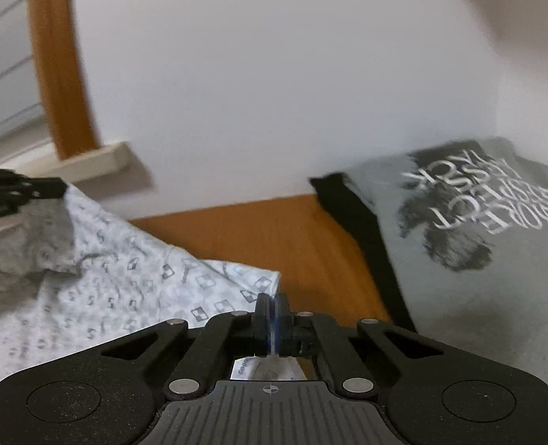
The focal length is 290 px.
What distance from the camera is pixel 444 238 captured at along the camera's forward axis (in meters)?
0.217

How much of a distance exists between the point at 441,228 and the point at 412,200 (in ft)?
0.183

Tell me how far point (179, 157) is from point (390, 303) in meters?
0.299

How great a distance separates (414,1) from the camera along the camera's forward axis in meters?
0.274

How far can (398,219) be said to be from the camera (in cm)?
26.2

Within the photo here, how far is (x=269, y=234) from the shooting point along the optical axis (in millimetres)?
333

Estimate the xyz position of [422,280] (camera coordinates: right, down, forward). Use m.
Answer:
(0.110, 0.042, 0.197)

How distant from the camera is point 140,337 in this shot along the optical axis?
72mm

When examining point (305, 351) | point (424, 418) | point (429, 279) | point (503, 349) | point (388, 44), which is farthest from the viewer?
point (388, 44)

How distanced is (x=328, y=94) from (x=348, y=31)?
0.087 metres

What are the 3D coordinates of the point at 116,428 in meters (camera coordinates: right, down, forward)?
(-0.027, 0.035, 0.036)

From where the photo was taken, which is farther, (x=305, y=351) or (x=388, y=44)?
(x=388, y=44)

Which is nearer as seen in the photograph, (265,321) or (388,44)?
(265,321)

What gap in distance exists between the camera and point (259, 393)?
0.051 meters

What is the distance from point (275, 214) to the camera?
14.59 inches

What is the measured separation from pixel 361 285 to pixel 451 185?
0.483ft

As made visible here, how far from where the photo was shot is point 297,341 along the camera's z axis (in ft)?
0.299

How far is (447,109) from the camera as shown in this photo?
35.2 centimetres

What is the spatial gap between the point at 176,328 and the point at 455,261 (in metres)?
0.200

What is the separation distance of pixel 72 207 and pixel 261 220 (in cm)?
21.7

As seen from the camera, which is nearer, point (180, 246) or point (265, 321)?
point (265, 321)

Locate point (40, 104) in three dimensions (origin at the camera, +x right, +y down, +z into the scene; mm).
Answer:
(-389, -199, 351)

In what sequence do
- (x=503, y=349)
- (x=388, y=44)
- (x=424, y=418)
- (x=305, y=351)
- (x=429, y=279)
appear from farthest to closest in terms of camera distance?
(x=388, y=44) > (x=429, y=279) > (x=503, y=349) > (x=305, y=351) > (x=424, y=418)
